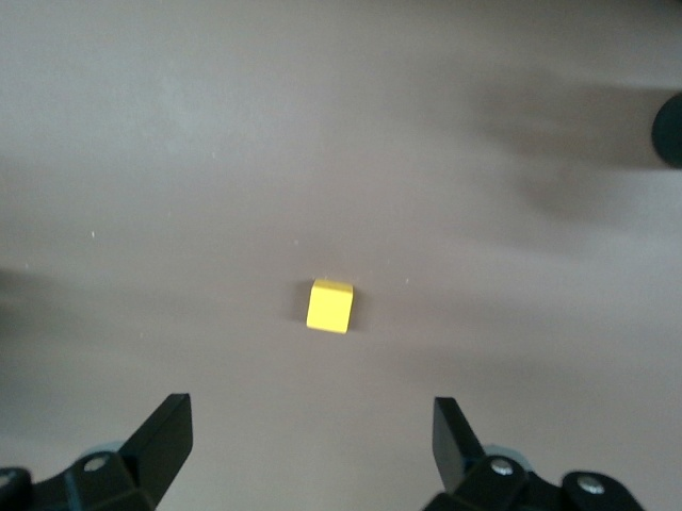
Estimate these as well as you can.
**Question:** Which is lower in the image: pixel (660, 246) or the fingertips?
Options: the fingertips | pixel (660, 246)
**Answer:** the fingertips

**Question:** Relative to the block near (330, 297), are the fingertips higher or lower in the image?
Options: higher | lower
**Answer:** lower

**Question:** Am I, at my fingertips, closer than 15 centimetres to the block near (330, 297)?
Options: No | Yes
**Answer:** No

